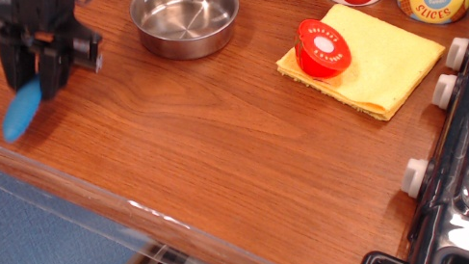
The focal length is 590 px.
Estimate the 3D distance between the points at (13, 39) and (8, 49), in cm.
0.8
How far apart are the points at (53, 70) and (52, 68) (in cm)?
0.2
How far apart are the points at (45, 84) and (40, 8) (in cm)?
6.5
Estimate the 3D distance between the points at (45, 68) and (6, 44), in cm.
3.4
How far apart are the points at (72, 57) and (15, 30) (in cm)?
4.8
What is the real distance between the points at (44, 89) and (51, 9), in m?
0.068
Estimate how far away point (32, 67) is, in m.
0.483
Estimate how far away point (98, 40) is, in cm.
43.3
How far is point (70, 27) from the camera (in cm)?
43.8
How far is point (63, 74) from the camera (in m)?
0.475
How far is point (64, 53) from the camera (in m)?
0.443
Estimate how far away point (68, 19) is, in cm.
44.6
